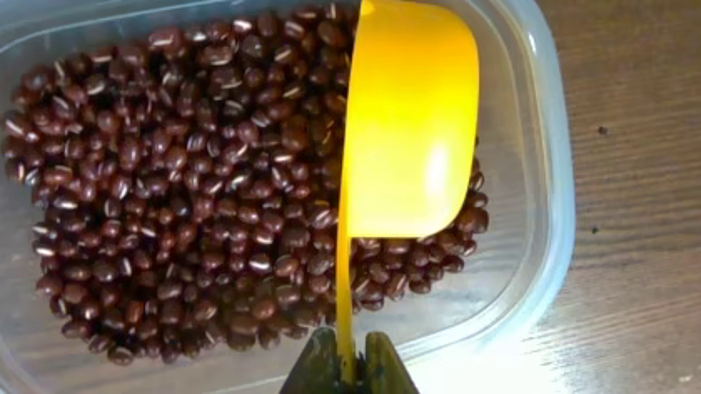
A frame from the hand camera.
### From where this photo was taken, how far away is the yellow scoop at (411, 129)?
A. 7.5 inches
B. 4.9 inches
B. 4.9 inches

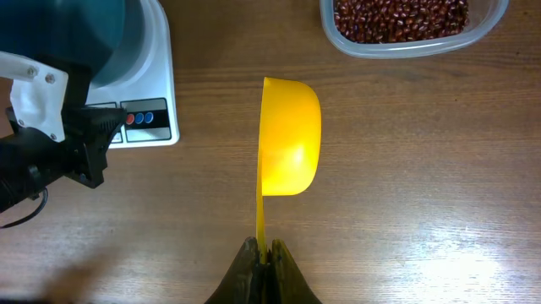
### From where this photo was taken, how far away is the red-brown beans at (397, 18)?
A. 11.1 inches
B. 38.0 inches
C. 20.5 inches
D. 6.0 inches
A. 11.1 inches

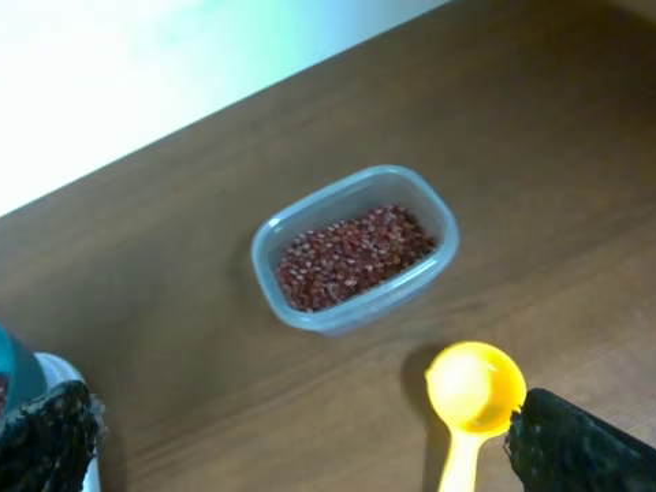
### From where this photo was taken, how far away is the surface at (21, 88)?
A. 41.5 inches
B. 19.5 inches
B. 19.5 inches

